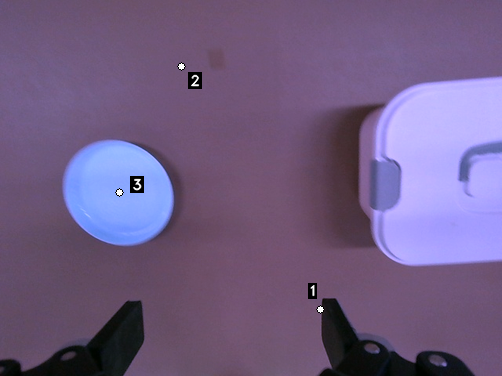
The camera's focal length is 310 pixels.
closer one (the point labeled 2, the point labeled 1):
The point labeled 2.
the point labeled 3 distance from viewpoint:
53.8 centimeters.
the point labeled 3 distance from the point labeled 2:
24.4 centimeters.
